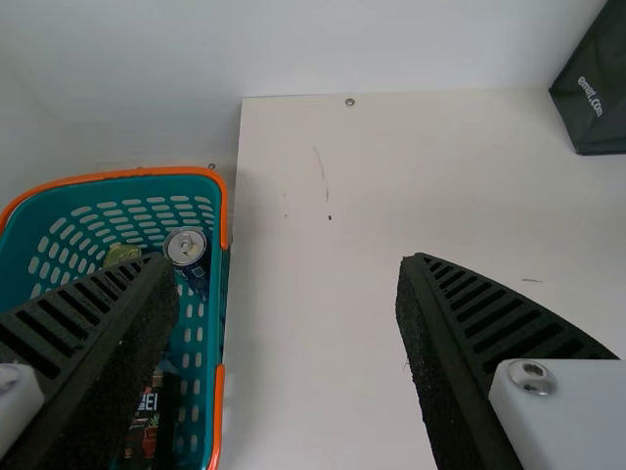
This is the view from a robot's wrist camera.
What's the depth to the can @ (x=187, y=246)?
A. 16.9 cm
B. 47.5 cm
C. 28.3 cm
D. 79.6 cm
B. 47.5 cm
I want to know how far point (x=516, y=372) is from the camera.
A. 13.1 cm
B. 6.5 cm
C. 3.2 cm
B. 6.5 cm
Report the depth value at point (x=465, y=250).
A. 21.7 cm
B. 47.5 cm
B. 47.5 cm
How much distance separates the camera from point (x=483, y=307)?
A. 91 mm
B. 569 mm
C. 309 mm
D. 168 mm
A. 91 mm
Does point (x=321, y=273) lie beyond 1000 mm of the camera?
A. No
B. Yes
A. No
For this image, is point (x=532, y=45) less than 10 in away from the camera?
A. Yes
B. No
B. No
